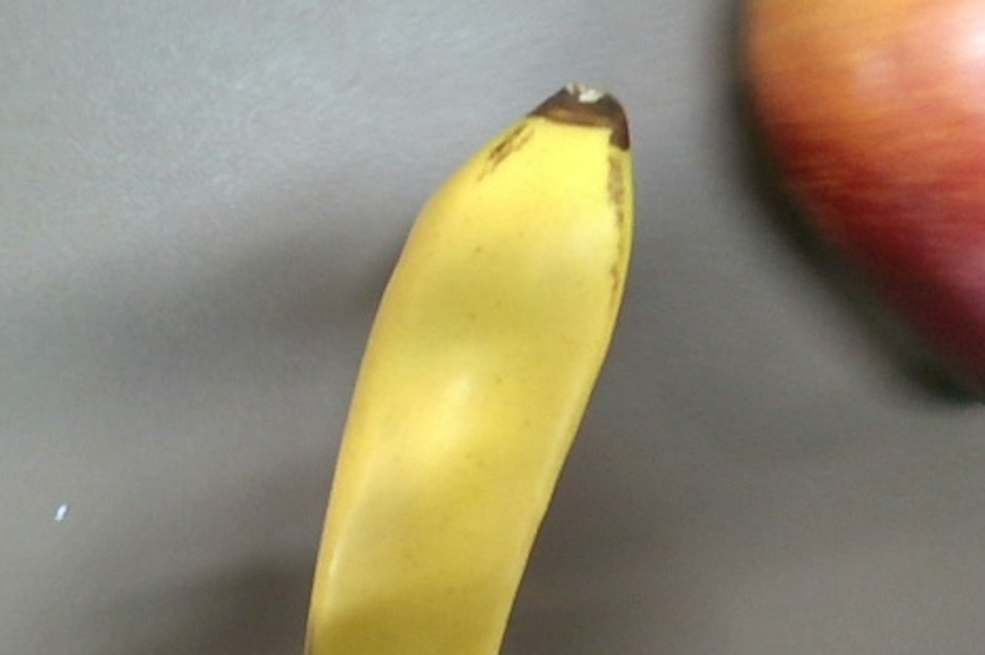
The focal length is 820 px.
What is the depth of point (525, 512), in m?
0.112
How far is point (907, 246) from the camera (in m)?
0.143
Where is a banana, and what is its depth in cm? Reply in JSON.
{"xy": [493, 326], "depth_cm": 10.4}
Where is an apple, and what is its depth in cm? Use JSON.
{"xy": [935, 20], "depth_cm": 12.6}
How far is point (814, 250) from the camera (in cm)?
18.3
